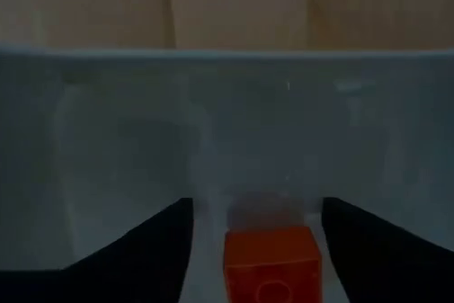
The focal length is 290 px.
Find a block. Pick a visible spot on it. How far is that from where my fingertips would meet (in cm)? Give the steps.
Where the fingertips would meet: pixel (260, 211), depth ≈ 11.0 cm
Block: pixel (272, 257), depth ≈ 10.1 cm
Forward = object depth − fingertip depth = 10.1 − 11.0 = -0.9 cm
Right of the fingertips ≈ 0.3 cm
Down from the fingertips ≈ 1.5 cm
Total distance = √(forward² + right² + down²) = √((-0.9)² + 0.3² + 1.5²) = 1.8 cm
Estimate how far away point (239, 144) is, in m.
0.115
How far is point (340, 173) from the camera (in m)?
0.118
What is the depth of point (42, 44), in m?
0.106
